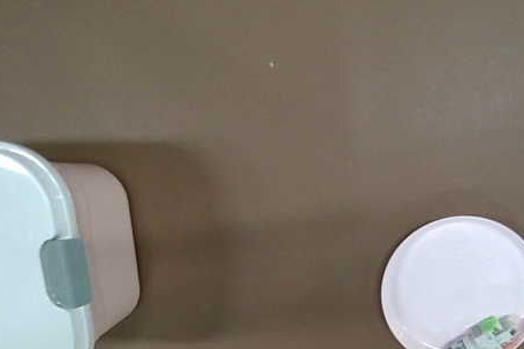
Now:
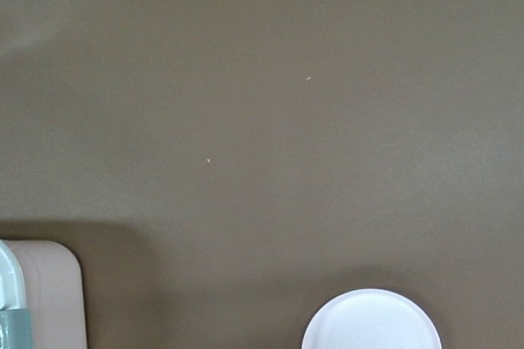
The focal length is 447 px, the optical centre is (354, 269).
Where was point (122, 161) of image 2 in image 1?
[169, 67]
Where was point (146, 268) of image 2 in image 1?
[202, 195]
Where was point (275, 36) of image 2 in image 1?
out of view
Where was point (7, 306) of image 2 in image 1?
[58, 236]
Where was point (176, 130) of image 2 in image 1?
[232, 26]
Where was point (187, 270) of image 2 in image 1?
[248, 196]
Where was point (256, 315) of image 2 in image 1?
[328, 247]
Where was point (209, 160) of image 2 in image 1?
[271, 63]
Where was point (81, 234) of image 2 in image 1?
[125, 156]
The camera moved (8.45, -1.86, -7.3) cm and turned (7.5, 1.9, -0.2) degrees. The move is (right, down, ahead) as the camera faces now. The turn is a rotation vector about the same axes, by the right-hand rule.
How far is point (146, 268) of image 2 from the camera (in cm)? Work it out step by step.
Match in image 1: (202, 195)
Lens distortion: small
Corrected for the turn = (202, 195) rotated by (-7.5, -1.9, 0.2) degrees = (188, 253)
Shift in x = 188 - 146 = 42 px
Pixels from centre = 188 - 354 = -166 px
Depth = (focal length × move right - pixels from centre × move ahead) / shift = (447 × 8.45 - (-166) × (-7.3)) / 42 = (3777.15 - 1211.8) / 42 = 2565.35 / 42 = 61.1 cm
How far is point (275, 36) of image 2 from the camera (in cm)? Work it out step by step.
Match in image 1: out of view, so can't triangulate
Depth by eye ≈ 55.7 cm
